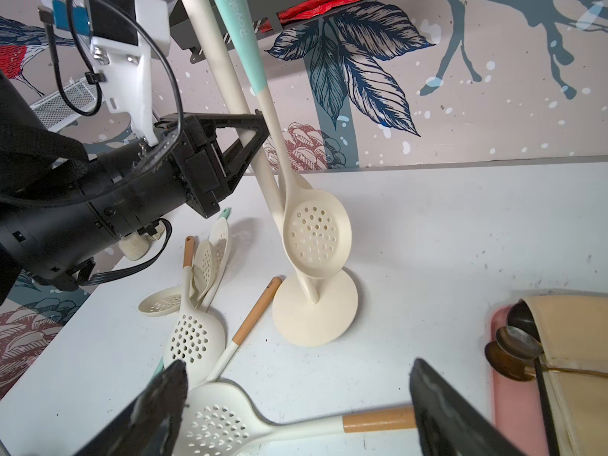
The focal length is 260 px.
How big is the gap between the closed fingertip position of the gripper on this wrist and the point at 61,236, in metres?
0.173

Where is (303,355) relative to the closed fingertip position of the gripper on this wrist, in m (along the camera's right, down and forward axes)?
(0.001, 0.131, 0.294)

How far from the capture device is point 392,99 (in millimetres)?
546

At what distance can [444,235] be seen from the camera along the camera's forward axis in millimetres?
445

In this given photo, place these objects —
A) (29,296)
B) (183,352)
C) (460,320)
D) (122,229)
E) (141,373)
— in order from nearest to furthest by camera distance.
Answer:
(122,229) → (460,320) → (183,352) → (141,373) → (29,296)

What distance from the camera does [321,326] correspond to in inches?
16.06

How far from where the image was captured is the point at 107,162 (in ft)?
0.578

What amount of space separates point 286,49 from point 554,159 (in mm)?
556

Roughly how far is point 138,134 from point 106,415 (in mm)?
475

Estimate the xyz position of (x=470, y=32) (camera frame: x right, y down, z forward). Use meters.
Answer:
(0.277, -0.304, 0.433)

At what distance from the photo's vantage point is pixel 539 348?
0.296 meters

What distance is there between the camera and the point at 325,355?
1.250 feet

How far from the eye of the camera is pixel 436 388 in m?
0.084

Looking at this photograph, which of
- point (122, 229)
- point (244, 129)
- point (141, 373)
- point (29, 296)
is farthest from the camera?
point (29, 296)

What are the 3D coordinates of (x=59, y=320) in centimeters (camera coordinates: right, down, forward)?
(-63.3, 22.2, 64.0)

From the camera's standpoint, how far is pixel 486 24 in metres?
0.421

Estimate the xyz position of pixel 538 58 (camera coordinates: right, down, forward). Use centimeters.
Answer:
(38.2, -25.8, 42.8)

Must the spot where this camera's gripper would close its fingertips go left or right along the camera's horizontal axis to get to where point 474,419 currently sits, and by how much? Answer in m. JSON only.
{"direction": "right", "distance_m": 0.048}

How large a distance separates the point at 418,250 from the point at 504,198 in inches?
6.82

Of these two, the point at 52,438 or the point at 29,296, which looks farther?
the point at 29,296

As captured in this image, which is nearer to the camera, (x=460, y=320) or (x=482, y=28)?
(x=460, y=320)

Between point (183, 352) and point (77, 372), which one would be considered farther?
point (77, 372)

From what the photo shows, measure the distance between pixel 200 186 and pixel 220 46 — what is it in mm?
107

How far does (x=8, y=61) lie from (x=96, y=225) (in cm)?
71.3

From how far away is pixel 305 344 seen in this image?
1.307ft

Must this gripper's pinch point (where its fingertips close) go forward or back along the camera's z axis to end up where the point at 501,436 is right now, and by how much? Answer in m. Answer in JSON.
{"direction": "back", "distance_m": 0.029}

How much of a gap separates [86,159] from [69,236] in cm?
4.9
